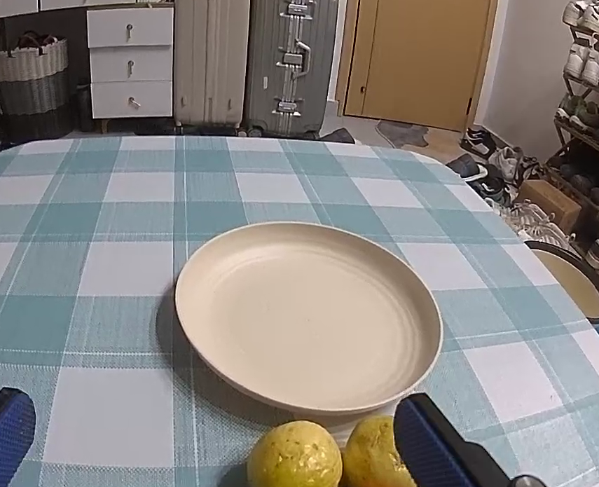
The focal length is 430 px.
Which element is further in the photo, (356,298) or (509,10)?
(509,10)

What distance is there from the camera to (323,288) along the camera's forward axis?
0.357 meters

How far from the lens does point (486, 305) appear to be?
0.386m

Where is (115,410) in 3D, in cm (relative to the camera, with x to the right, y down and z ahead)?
(-10.9, 10.2, 23.0)

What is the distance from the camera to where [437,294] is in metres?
0.384

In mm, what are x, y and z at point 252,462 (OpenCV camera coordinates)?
(-20, 108, 195)

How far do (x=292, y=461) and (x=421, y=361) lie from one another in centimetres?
14.2

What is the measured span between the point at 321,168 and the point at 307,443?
0.431 m

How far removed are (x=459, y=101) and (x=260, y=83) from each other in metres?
1.418

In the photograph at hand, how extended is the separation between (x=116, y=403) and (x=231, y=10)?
1614 mm

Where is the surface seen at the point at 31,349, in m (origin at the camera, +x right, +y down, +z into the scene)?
(-0.184, 0.073, 0.252)

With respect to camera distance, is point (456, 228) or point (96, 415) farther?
point (456, 228)

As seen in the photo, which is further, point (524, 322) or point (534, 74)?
point (534, 74)

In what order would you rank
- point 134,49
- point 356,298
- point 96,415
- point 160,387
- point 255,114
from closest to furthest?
point 96,415 → point 160,387 → point 356,298 → point 134,49 → point 255,114

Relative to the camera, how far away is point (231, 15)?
1.503 m

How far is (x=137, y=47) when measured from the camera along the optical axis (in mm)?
1501

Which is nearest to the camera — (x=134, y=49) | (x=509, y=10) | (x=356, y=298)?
(x=356, y=298)

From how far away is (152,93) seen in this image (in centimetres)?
162.4

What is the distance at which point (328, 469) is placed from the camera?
19.0cm

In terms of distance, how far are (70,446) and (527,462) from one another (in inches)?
11.82

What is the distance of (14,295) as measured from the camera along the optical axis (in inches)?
11.37

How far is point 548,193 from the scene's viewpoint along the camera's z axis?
5.014 feet

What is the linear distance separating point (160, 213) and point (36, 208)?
13.9cm
